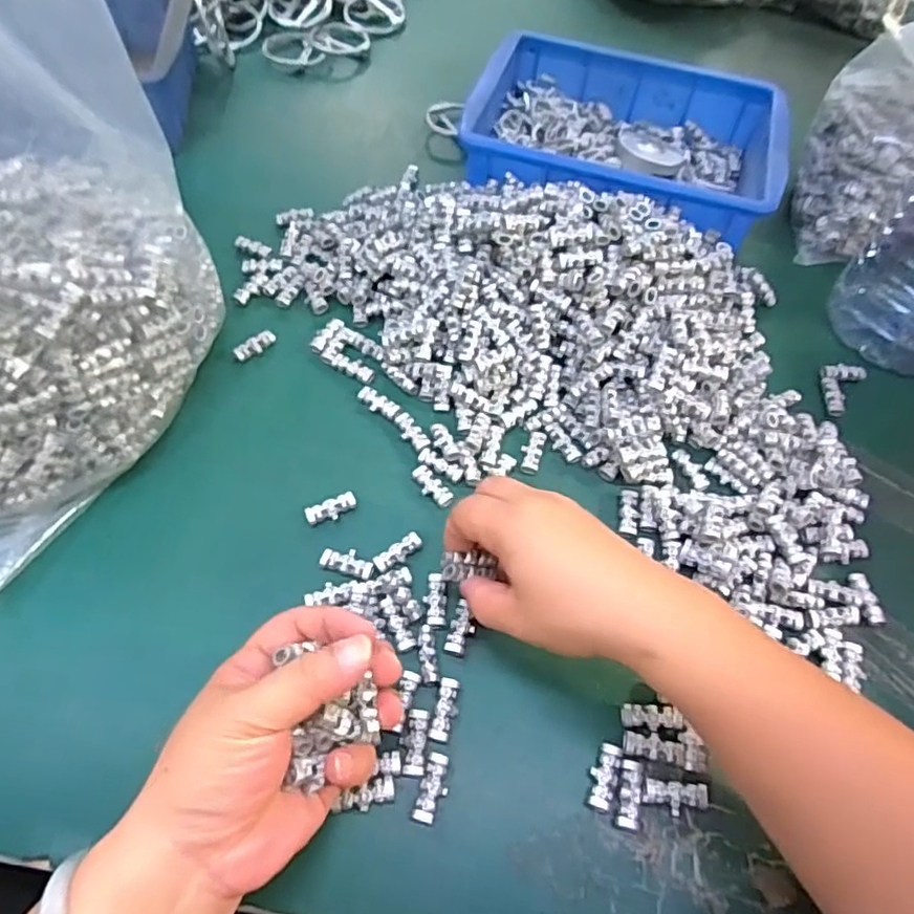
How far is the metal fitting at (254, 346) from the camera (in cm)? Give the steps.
Edges: (233, 357), (276, 336)
Physical size: about 3.3 cm
Size in pixels = sqrt((276 - 233)^2 + (357 - 336)^2) = 48 px
Focal length: about 640 px
Distance = focal length * physical size / size in pixels = 640 * 3.3 / 48 = 44.0 cm
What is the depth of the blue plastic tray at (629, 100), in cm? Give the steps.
Edges: (468, 96), (787, 177)
Physical size: about 27.7 cm
Size in pixels = sqrt((787 - 468)^2 + (177 - 96)^2) = 329 px
Distance = focal length * physical size / size in pixels = 640 * 27.7 / 329 = 53.9 cm
